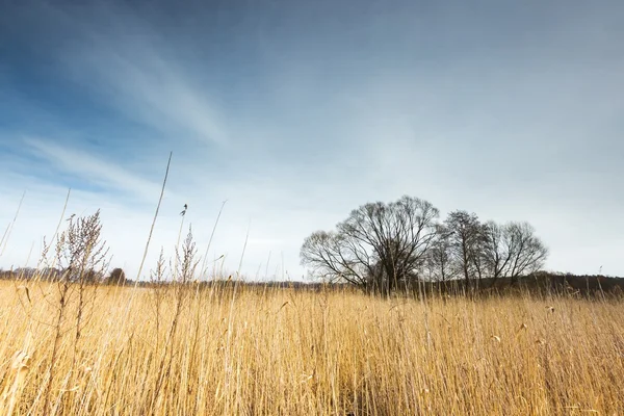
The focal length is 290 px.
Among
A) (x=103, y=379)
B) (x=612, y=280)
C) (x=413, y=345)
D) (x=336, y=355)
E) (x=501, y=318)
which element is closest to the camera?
(x=103, y=379)

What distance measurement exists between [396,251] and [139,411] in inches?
945

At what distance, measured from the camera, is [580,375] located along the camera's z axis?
3096 millimetres

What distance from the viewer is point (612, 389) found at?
284 centimetres

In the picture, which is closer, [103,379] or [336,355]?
[103,379]

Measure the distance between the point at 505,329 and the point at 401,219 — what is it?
72.5 feet

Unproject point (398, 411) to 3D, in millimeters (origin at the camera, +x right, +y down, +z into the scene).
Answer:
(657, 1538, 2172)

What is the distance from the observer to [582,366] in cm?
276

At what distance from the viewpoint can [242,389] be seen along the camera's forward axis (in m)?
2.47

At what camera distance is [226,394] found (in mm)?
1936

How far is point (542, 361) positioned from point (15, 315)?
5098 mm

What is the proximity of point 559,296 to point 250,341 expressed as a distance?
16.5 feet

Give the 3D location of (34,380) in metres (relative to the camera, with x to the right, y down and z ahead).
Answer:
(-2.16, 1.34, 2.23)

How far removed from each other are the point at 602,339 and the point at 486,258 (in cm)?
2115

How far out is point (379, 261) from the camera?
23234mm

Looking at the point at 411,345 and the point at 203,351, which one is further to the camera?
the point at 411,345

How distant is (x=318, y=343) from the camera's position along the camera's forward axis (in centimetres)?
369

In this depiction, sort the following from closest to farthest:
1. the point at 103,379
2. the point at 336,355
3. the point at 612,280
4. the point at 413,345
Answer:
the point at 103,379
the point at 413,345
the point at 336,355
the point at 612,280

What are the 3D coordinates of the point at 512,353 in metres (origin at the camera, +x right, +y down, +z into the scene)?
(1.94, 1.41, 2.78)

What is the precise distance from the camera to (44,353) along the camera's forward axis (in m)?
2.38

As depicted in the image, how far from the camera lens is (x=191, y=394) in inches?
71.0

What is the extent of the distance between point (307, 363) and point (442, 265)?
66.4ft

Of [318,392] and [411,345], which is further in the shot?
[411,345]
